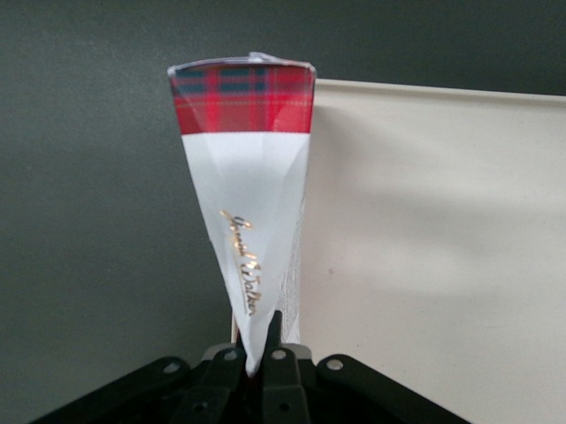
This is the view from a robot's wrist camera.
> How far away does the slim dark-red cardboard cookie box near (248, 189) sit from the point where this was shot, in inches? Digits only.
4.4
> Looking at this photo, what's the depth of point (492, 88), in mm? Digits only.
223
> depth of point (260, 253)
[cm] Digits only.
11.5
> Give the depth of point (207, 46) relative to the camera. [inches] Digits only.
8.9
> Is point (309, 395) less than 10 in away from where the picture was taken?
yes
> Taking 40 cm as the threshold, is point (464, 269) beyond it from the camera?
no
